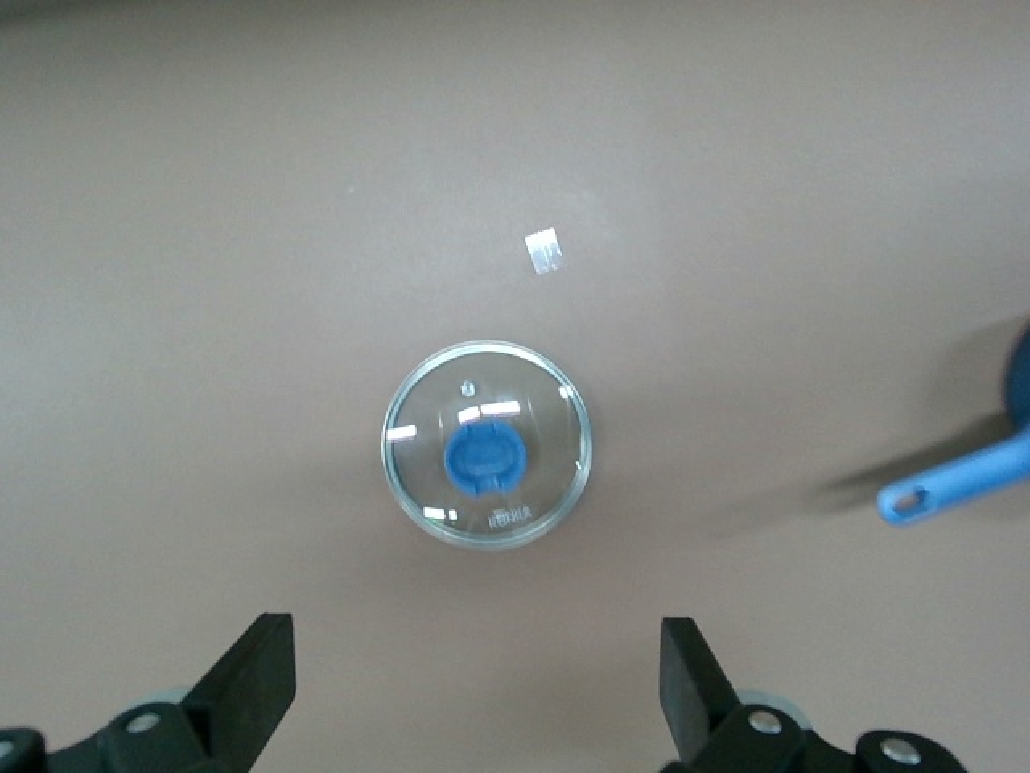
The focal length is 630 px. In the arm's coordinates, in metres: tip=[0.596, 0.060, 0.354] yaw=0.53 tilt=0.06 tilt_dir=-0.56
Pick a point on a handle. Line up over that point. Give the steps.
Handle: at (918, 498)
Where the gripper would land: (495, 417)
Error right in the image ≈ 0.302 m
Error up in the image ≈ -0.056 m
Image right, in the arm's axes = (cos(yaw), sin(yaw)) = (cos(0.53), sin(0.53)) = (0.863, 0.506)
Image up, in the arm's axes = (-sin(yaw), cos(yaw)) = (-0.506, 0.863)
Move = error right × image right + error up × image up = 0.302 × (0.863, 0.506) + (-0.056) × (-0.506, 0.863) = (0.289, 0.104) m
Goal = tip + move = (0.596, 0.060) + (0.289, 0.104) = (0.885, 0.164) m
Length of the move = √(0.289² + 0.104²) = 0.307 m
Lined up before moving (within 0.02 m)? 0.307 ≥ 0.02, so no
